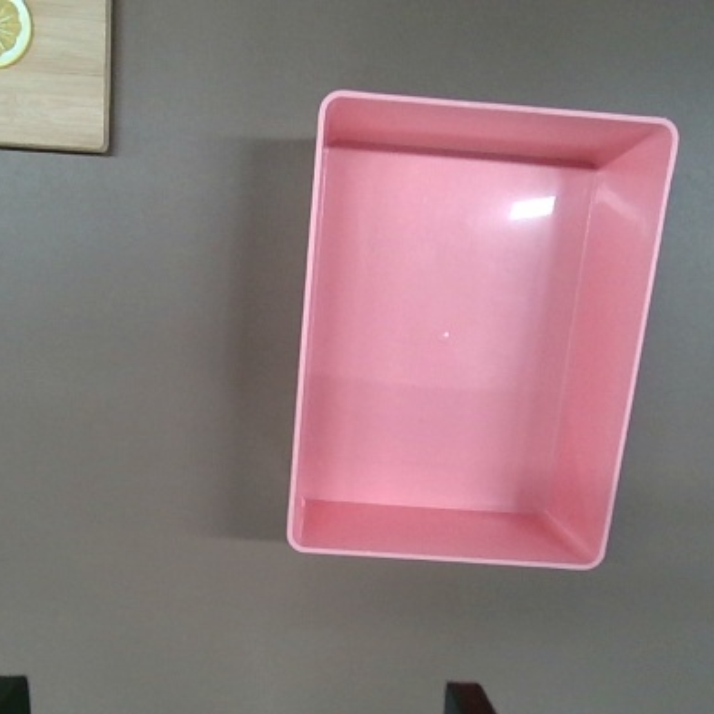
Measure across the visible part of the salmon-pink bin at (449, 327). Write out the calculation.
Actual span ≈ 31.6 cm
Edges: (461, 560), (500, 106)
Span in pixels = √((500 − 461)² + (560 − 106)²) = 456 px
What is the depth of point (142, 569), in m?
0.624
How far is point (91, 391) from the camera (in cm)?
58.8
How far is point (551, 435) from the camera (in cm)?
59.9
